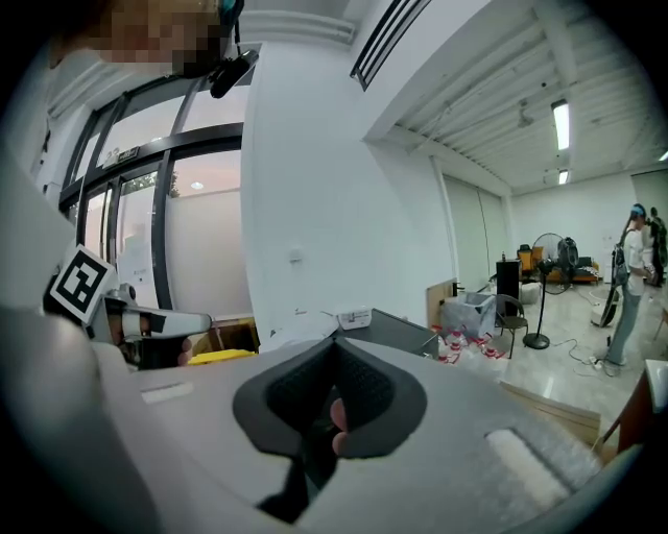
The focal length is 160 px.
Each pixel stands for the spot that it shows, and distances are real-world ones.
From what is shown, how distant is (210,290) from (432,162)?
9.912 ft

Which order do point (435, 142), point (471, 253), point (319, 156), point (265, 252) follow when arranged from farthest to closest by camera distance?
point (471, 253) → point (435, 142) → point (319, 156) → point (265, 252)

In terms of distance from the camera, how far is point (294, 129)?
3.826 feet

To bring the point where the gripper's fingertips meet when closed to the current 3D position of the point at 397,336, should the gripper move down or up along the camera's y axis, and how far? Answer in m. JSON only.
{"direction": "down", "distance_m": 0.221}

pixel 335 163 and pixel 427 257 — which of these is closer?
pixel 335 163

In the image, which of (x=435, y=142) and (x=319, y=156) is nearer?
(x=319, y=156)

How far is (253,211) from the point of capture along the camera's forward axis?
41.28 inches

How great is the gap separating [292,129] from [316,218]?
2.939ft

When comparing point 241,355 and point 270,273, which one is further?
point 270,273

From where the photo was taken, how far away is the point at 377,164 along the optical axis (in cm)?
141.9

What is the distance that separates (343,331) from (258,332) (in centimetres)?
72.1

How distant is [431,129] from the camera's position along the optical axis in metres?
1.45

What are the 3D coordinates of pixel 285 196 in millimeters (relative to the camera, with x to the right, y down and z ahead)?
(-365, -517, 1140)

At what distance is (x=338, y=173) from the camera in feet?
4.21

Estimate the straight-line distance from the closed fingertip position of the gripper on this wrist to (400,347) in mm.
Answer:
477

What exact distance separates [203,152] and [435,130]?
269.7 cm

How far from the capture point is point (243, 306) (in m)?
1.31

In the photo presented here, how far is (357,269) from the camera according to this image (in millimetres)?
1307

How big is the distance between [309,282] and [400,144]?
6.161 ft

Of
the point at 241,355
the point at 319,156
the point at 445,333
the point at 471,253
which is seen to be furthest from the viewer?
the point at 471,253

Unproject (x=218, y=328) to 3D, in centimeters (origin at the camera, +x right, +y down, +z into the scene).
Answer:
(-107.8, 61.2, 124.2)

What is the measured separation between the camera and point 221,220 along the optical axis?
1.25 m

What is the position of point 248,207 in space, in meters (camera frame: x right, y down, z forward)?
(-0.609, -0.410, 1.034)

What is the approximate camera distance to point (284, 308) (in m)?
1.12

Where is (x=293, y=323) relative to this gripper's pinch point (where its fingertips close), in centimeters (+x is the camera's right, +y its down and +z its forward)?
(-15.5, 19.9, 51.9)

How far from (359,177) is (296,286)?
111.0 centimetres

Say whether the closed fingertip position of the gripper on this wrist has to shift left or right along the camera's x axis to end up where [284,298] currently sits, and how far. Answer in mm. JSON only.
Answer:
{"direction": "left", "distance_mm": 349}
